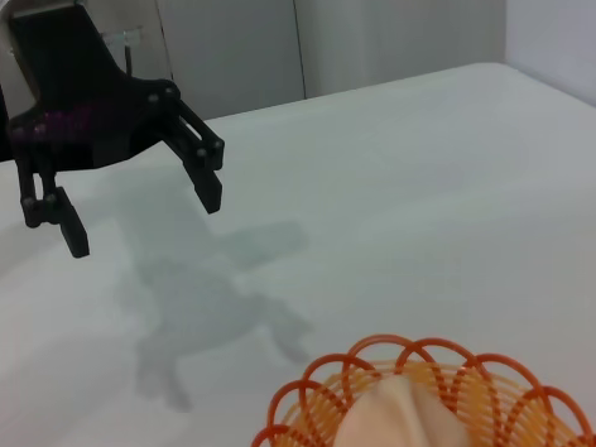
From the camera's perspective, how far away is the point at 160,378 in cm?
44.6

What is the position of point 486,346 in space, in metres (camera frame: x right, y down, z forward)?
(0.110, 0.072, 0.447)

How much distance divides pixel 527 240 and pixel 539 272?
40 mm

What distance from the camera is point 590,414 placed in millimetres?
395

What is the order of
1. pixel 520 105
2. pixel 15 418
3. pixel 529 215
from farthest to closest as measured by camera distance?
pixel 520 105, pixel 529 215, pixel 15 418

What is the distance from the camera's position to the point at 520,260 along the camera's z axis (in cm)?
52.5

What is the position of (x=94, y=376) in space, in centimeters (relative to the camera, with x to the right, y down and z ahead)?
(-12.1, 9.1, 45.2)

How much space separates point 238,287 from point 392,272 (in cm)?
10.6

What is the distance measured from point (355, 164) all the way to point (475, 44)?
1.353 ft

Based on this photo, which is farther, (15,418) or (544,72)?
(544,72)

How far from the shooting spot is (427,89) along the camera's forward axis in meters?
0.83

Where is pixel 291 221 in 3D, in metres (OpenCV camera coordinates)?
(-0.005, -0.002, 0.600)

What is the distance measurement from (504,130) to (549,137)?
4.2 cm

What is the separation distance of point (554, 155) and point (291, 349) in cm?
33.0

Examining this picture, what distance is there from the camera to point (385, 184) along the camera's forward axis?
64.3 cm

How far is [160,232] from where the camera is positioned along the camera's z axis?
602 mm

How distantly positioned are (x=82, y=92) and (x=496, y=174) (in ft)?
1.24

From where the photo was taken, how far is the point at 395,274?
1.710ft

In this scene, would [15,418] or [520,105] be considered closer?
[15,418]

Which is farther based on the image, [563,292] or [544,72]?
[544,72]

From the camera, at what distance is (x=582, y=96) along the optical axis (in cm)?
77.3

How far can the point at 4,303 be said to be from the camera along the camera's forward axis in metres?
0.53

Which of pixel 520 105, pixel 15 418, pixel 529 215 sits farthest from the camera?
pixel 520 105
